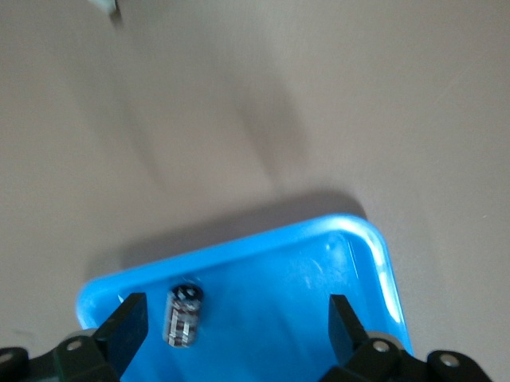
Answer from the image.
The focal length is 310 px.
> Would a move to the left bring the gripper in line with the black capacitor?
yes
> Which way should I jog the tool to line it up with the tray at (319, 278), left or right?
right
> Quick check: fingertips to the black capacitor, along the approach axis, how far?
85 millimetres
